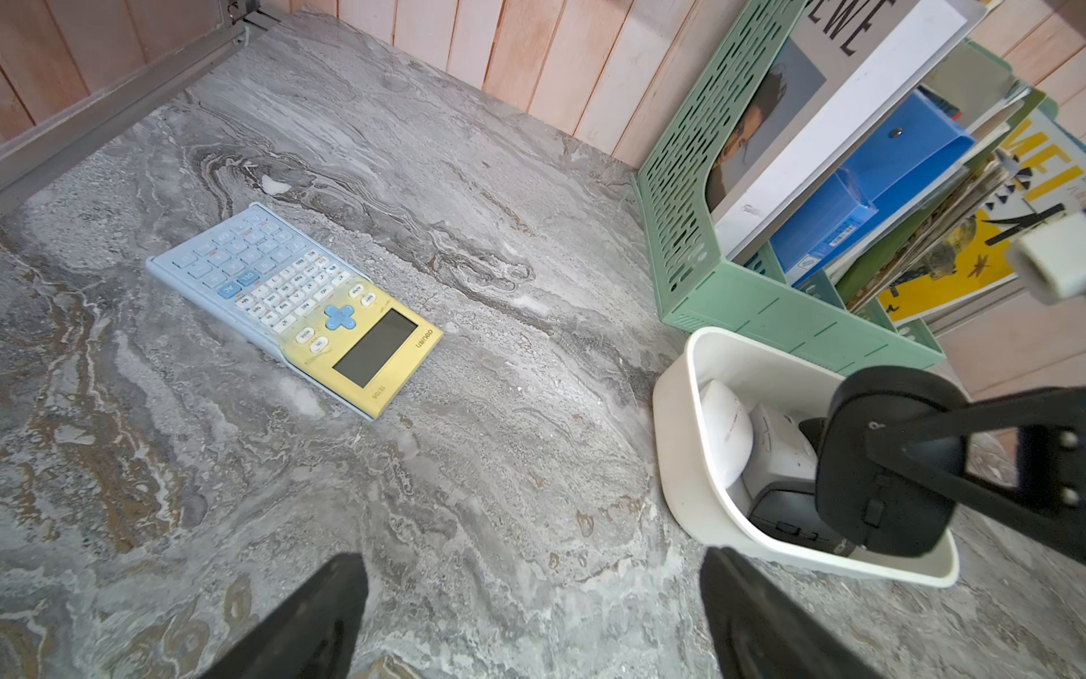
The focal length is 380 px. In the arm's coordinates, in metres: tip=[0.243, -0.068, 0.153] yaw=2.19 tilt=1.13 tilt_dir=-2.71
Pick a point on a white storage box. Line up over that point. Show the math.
White storage box: at (763, 373)
Spot straight below the gripper: (434, 603)
Gap right in the picture ≈ 0.268 m
Gap up in the picture ≈ 0.169 m
Picture right, in the arm's axes = (cos(yaw), sin(yaw)) = (cos(2.19), sin(2.19)) = (-0.580, 0.814)
Picture up, in the arm's axes = (-sin(yaw), cos(yaw)) = (-0.814, -0.580)
Move = gap right × picture right + gap up × picture up = 0.268 × (-0.580, 0.814) + 0.169 × (-0.814, -0.580) = (-0.293, 0.120) m
New position = tip + move = (0.243, -0.068) + (-0.293, 0.120) = (-0.050, 0.052) m
Length of the move = √((-0.293)² + 0.120²) = 0.317 m
Lined up already (within 0.02 m)? 0.317 ≥ 0.02, so no
